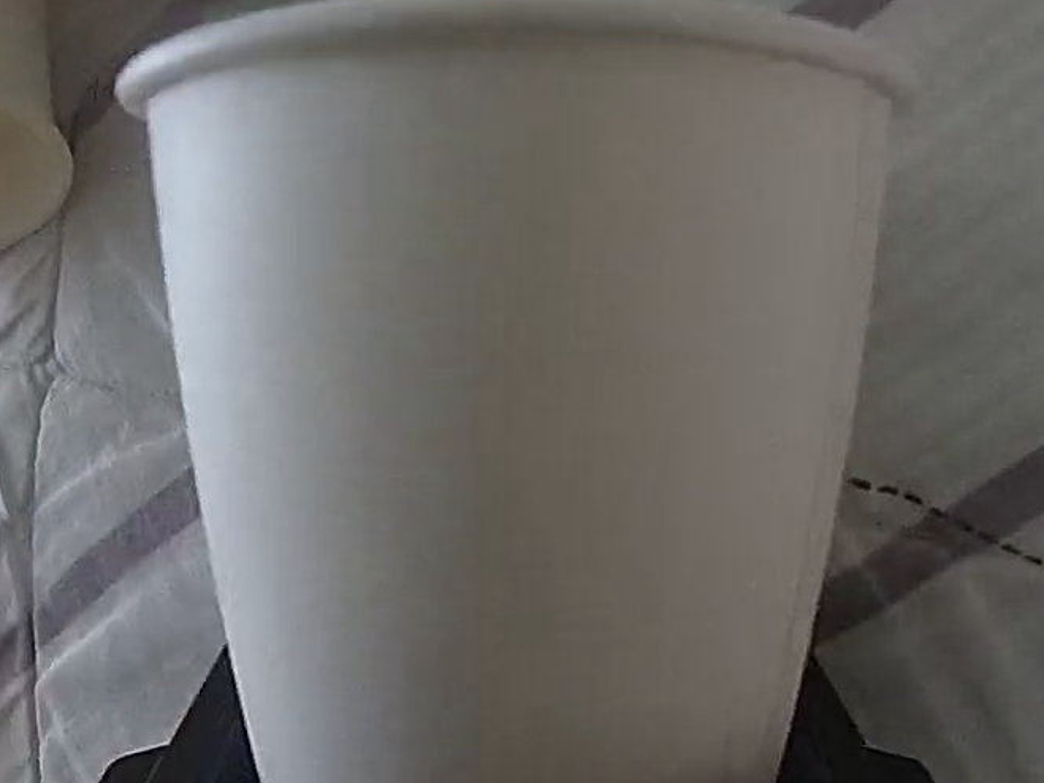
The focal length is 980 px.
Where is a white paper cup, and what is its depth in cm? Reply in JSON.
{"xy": [525, 271], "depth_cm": 6.5}
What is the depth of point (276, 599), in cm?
8.1
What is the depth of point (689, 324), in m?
0.07
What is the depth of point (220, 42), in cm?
6.4
